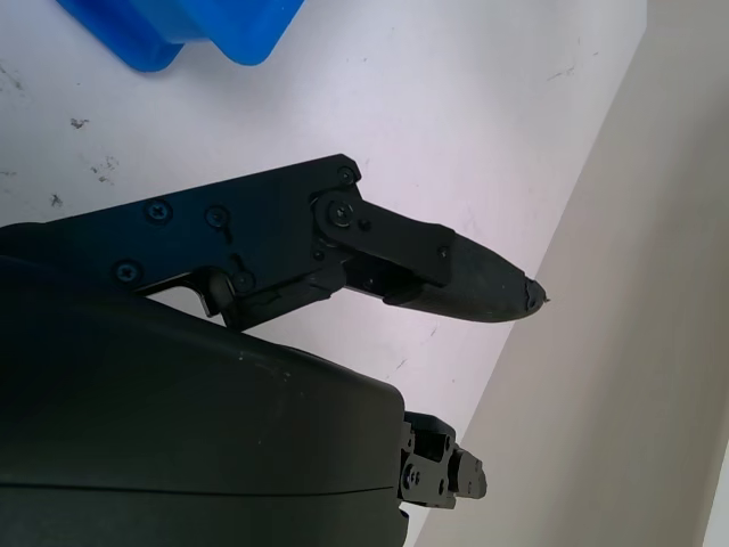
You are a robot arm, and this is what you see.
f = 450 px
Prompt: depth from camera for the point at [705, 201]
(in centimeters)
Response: 58.7

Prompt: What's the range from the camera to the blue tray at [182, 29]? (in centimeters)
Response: 14.2

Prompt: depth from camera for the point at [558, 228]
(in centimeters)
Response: 63.2

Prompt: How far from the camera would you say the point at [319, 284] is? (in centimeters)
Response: 8.2

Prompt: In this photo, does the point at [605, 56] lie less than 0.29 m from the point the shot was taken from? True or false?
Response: False.

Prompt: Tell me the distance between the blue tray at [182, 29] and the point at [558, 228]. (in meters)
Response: 0.587

